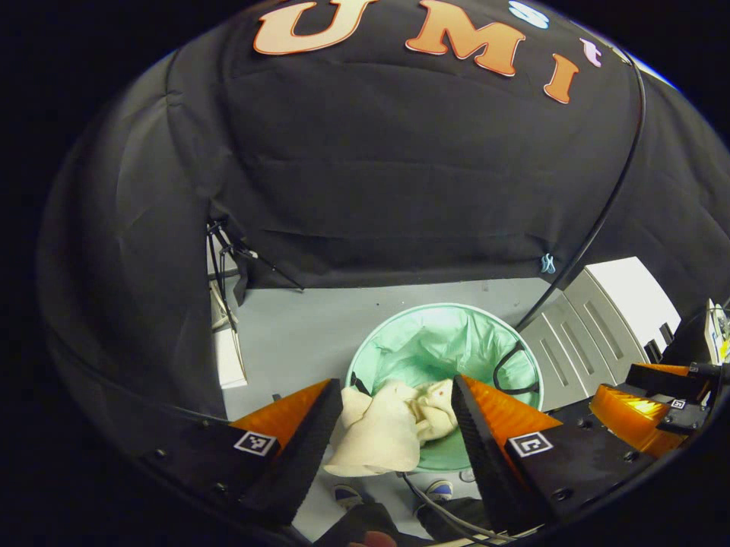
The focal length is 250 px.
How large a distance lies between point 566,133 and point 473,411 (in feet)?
2.954

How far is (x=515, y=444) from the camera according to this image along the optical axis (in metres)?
0.053

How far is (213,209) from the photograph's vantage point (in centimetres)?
66.9

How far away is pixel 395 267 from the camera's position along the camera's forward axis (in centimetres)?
107.5

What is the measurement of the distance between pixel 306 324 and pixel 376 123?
879 millimetres

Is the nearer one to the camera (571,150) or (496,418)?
(496,418)

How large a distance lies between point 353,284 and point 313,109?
0.840 m

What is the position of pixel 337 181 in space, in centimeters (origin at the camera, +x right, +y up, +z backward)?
(-9.6, 33.1, -72.7)

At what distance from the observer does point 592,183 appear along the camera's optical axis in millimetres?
546

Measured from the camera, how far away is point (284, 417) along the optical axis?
96mm

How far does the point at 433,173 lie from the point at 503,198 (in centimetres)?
28.4

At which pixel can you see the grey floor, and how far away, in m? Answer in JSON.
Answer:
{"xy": [307, 334], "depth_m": 0.953}

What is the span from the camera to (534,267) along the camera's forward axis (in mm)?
1163

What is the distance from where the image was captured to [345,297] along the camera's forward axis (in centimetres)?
110.1

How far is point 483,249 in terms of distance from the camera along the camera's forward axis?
957 mm

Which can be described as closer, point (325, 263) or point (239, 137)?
point (239, 137)

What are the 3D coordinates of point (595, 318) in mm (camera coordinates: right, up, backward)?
(616, -140, -424)

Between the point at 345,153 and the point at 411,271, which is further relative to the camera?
the point at 411,271
